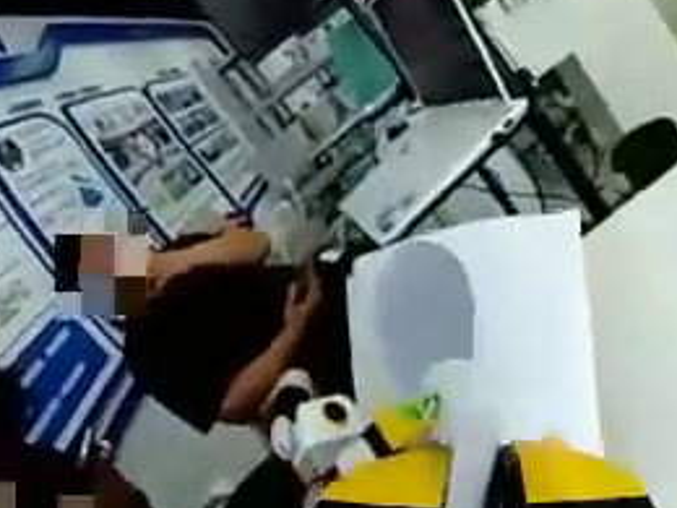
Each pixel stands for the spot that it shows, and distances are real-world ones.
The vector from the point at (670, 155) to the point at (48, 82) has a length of 286.7 cm.
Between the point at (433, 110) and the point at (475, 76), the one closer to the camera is the point at (475, 76).
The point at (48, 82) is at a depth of 249.7 cm.
